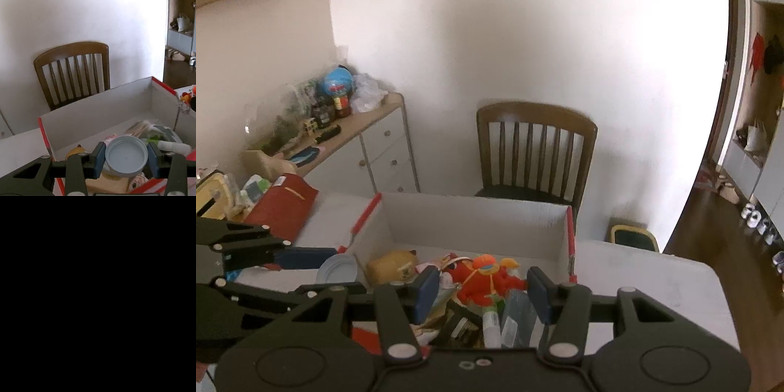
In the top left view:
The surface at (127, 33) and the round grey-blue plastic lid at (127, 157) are forty-one inches apart.
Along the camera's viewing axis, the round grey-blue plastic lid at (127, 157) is five inches out.
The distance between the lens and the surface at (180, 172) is three inches.
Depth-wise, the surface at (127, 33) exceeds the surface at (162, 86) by twenty-seven inches.
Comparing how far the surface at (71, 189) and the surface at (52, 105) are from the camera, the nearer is the surface at (71, 189).
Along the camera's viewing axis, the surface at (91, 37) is forty inches out.
